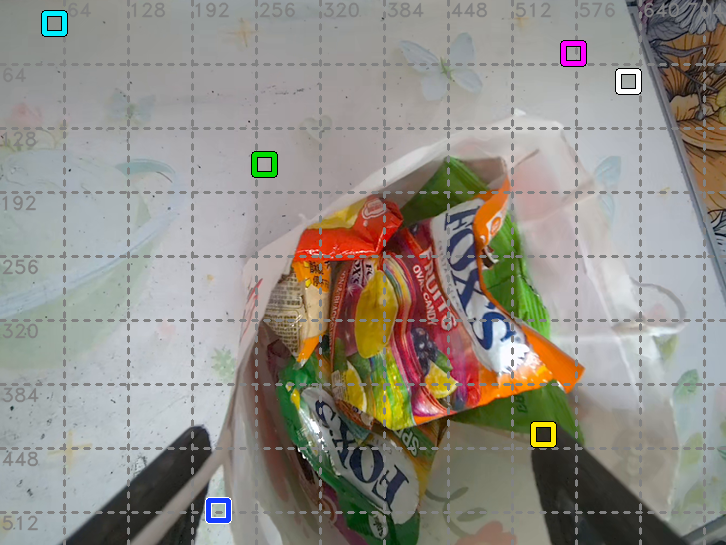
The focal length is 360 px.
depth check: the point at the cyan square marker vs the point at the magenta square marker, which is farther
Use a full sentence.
Of the point at the cyan square marker and the point at the magenta square marker, the one with the larger depth is the point at the magenta square marker.
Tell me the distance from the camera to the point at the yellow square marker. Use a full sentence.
The scene depth at the point at the yellow square marker is 9.6 cm.
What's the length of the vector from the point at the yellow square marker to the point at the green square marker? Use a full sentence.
The actual distance between the point at the yellow square marker and the point at the green square marker is close to 37.2 cm.
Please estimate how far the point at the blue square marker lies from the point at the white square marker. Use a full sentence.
The straight-line distance between the point at the blue square marker and the point at the white square marker is 72.4 cm.
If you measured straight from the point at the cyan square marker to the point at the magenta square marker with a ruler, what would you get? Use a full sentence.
The point at the cyan square marker and the point at the magenta square marker are 64.5 cm apart.
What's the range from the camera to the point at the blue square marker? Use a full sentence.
The range from the camera to the point at the blue square marker is 36.0 cm.
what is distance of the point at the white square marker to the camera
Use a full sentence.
The range from the camera to the point at the white square marker is 50.5 cm.
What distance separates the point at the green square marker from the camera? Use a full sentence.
The scene depth at the point at the green square marker is 39.8 cm.
